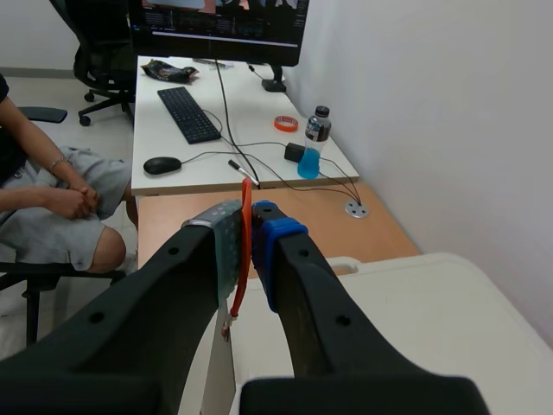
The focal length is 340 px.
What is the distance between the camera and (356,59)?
109.1 cm

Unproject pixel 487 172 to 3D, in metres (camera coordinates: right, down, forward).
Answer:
(0.421, -0.067, 0.683)

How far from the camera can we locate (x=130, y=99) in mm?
2430

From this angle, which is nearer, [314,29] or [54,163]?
[54,163]

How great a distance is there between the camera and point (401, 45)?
2.910ft

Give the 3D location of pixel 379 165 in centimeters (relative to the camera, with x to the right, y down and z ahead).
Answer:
(29.8, -12.1, 102.6)

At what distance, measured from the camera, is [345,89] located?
117.1 centimetres

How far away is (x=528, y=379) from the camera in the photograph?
0.432 meters

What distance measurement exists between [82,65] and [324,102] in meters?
1.686

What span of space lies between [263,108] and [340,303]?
1364 mm

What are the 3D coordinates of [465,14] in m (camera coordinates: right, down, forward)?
(0.385, -0.401, 0.699)

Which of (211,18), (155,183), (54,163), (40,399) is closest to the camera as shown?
(40,399)

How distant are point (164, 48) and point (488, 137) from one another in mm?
1049

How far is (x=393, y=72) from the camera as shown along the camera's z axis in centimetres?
92.6

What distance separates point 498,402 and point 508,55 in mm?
584

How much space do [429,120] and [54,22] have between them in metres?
2.908

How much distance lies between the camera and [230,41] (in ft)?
3.946

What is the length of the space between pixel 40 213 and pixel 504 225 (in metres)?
1.169

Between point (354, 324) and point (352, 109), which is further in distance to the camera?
point (352, 109)

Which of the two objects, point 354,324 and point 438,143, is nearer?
point 354,324

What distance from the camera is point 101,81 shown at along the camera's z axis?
2.144 meters

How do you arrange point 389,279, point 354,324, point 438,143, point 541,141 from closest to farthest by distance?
1. point 354,324
2. point 389,279
3. point 541,141
4. point 438,143

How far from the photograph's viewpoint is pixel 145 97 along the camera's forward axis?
1.288 m
